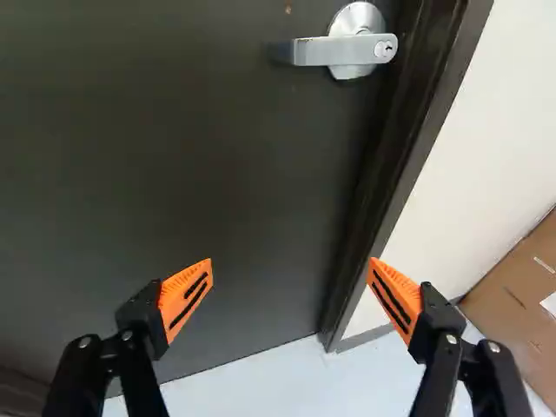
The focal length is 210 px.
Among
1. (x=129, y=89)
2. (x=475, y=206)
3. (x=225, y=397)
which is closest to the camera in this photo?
(x=129, y=89)

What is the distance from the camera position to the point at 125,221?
1.117 feet

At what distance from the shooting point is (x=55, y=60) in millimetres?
203

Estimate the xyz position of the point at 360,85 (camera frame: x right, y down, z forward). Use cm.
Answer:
(11.2, -19.8, 30.9)

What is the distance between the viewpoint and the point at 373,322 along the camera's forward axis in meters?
0.805

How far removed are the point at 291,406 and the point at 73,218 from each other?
87.1cm

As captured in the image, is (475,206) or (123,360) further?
(475,206)

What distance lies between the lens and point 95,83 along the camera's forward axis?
22.5 cm

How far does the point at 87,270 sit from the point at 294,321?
0.631 meters

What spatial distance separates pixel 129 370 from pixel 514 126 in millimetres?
585

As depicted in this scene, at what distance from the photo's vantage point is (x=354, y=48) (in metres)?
0.217

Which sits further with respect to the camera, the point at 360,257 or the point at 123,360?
the point at 360,257

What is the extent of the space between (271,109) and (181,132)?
12.8 centimetres

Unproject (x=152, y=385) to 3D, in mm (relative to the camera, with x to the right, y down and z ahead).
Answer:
(-55, 69, 84)

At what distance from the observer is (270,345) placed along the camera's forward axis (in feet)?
2.828

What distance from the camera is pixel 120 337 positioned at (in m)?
0.101

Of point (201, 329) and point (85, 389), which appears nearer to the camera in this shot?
point (85, 389)

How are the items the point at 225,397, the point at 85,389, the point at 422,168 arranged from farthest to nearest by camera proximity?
the point at 225,397 → the point at 422,168 → the point at 85,389

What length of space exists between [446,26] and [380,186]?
220 millimetres

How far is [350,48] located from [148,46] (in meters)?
0.217

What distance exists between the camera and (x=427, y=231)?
1.599 feet

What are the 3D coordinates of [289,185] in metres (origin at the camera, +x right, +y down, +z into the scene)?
(0.008, -0.059, 0.385)

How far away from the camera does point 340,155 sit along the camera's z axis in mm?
378
